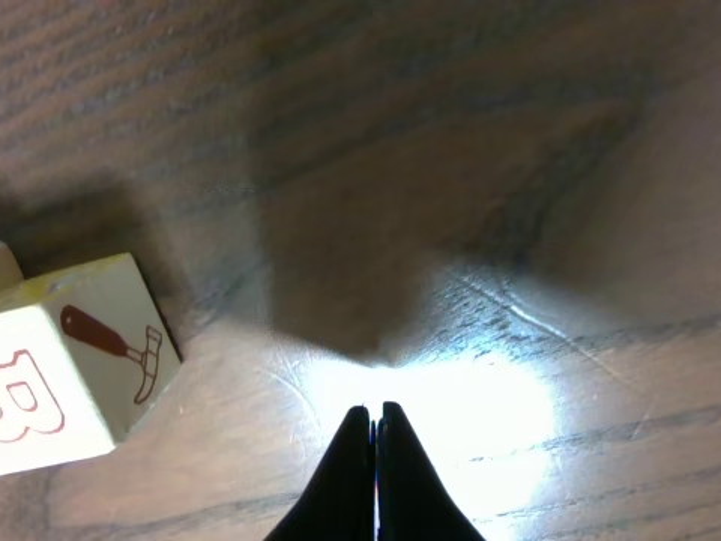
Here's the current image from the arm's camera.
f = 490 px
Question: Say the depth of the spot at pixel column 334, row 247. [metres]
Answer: Somewhere near 0.103 metres.

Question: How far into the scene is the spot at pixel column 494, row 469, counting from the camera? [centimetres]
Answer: That's 11.7 centimetres.

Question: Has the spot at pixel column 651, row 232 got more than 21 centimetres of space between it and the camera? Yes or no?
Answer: No.

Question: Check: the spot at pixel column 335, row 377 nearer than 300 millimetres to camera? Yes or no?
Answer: Yes.

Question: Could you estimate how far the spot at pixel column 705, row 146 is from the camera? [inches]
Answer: The spot at pixel column 705, row 146 sits about 3.5 inches away.

